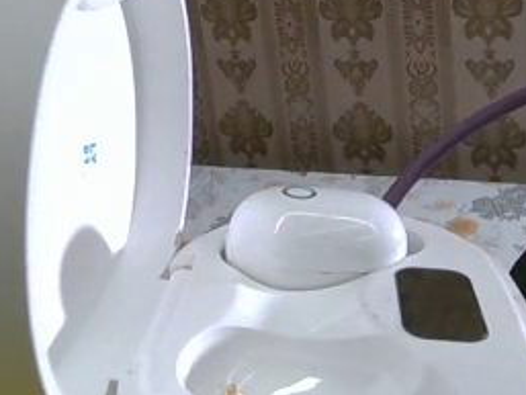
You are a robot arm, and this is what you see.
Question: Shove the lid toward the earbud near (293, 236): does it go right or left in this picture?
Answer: right

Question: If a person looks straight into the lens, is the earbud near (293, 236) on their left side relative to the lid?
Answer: yes

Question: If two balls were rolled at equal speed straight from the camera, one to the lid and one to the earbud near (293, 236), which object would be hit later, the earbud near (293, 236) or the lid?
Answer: the earbud

